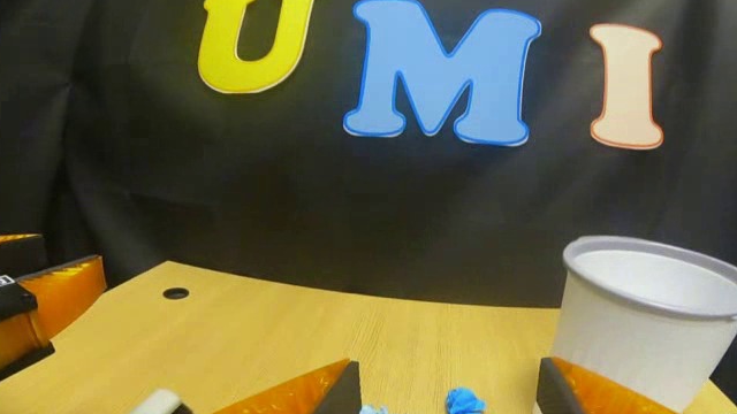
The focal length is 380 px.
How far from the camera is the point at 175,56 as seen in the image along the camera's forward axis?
0.67 m

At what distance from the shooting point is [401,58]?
0.61m

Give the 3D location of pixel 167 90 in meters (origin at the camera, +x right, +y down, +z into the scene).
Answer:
(-0.457, -0.277, 0.684)

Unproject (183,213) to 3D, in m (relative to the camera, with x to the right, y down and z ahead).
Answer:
(-0.409, 0.014, 0.735)

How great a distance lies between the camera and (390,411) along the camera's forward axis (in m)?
0.39

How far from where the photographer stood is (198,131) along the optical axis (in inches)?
27.27

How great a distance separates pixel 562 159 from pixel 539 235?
171 millimetres

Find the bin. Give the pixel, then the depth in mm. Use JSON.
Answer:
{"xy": [652, 317], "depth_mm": 201}

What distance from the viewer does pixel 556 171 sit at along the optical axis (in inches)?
23.97

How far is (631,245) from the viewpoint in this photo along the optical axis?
335mm

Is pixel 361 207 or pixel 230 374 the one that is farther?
pixel 361 207

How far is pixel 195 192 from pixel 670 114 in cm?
100.2

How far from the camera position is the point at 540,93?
58.3 cm

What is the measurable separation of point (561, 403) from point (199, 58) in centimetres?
82.8

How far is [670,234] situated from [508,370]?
50.1 centimetres

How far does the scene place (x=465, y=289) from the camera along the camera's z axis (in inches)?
27.00

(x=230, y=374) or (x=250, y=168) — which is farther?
(x=250, y=168)
